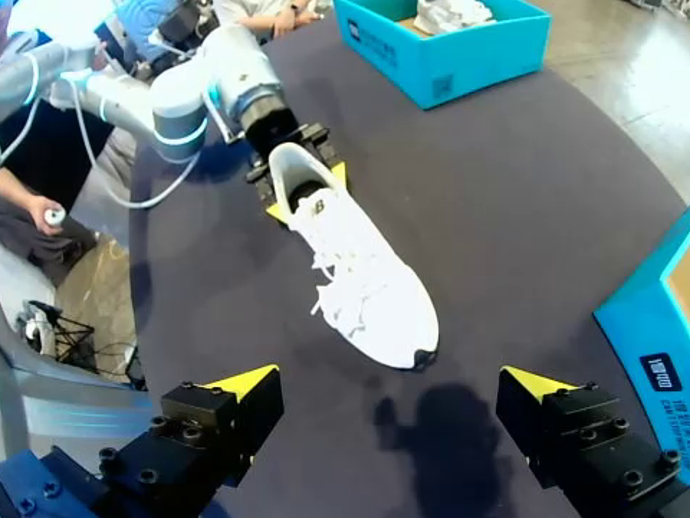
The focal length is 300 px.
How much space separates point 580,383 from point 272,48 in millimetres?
1011

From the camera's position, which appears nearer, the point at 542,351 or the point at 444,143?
the point at 542,351

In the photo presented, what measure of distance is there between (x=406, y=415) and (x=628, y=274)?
35.4 cm

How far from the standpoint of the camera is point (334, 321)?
29.4cm

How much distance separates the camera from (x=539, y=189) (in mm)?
356

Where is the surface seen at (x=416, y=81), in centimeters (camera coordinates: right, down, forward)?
(10.6, -29.0, 42.2)

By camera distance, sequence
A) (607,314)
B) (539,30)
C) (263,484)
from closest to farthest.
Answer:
(607,314) < (263,484) < (539,30)

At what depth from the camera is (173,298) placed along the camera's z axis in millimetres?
453

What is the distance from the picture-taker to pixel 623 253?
0.286 m

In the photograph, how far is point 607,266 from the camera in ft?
0.951

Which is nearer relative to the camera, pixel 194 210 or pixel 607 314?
pixel 607 314

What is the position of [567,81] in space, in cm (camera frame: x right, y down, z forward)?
(43.9, -37.7, 41.7)

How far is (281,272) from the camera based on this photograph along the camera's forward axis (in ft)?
1.353

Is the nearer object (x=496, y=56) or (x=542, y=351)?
(x=542, y=351)

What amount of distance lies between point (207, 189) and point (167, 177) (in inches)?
6.52

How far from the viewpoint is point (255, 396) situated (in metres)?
0.086

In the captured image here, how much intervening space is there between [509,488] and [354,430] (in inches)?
7.89

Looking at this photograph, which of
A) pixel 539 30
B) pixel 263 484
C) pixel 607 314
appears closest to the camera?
pixel 607 314

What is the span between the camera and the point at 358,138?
46.8 centimetres

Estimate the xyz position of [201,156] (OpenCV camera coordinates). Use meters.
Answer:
(-0.312, -0.216, 0.571)

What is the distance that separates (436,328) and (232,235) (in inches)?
13.38

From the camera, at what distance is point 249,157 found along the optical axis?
0.521 meters

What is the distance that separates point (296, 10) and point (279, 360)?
1.505 metres
